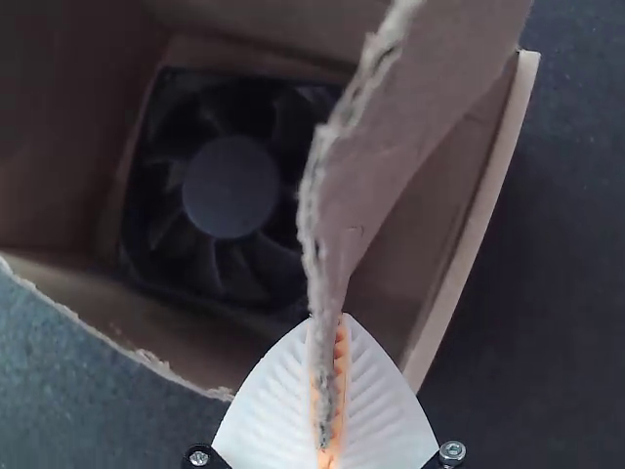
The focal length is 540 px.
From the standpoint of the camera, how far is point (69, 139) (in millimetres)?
209

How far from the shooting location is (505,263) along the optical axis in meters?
0.22

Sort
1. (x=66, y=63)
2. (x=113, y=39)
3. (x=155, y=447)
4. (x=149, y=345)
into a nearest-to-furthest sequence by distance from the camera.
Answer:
(x=149, y=345) < (x=66, y=63) < (x=113, y=39) < (x=155, y=447)

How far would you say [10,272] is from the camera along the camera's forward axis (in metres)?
0.17

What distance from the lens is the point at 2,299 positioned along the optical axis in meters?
0.27

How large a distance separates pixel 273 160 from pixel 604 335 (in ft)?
0.53

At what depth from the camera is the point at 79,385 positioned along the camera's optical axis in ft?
0.83

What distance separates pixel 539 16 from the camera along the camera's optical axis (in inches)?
8.62

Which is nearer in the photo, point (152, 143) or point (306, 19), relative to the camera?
point (306, 19)

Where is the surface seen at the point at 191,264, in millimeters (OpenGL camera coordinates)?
(-54, -8, -221)

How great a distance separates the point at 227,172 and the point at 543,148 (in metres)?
0.14

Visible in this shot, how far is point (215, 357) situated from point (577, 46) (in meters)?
0.21

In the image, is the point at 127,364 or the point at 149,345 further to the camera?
the point at 127,364

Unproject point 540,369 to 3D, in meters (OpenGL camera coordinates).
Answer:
(0.096, -0.054, -0.211)

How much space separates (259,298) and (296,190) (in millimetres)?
47

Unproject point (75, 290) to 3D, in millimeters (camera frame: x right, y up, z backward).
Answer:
(-92, -17, -183)

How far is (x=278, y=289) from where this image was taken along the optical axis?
21.7 centimetres

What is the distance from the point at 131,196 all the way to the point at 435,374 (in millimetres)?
149

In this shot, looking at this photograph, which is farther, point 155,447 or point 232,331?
point 155,447

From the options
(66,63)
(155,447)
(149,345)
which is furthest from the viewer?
(155,447)

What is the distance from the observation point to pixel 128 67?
0.749 feet

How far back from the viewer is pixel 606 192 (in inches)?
8.25

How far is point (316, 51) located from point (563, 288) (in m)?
0.15
